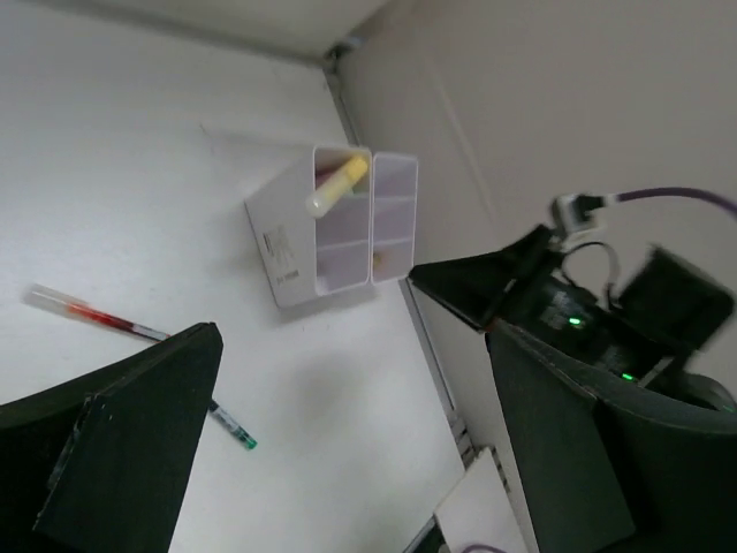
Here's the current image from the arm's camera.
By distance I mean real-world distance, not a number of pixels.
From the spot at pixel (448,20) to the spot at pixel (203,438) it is 26.3 inches.
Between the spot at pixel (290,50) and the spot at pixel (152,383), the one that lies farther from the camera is the spot at pixel (290,50).
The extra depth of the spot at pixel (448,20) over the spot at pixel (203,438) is 10.0 inches.
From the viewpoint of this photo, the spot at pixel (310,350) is 22.0 inches away.
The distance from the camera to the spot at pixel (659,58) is 21.3 inches.
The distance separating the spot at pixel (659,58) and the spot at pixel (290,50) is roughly 19.9 inches.
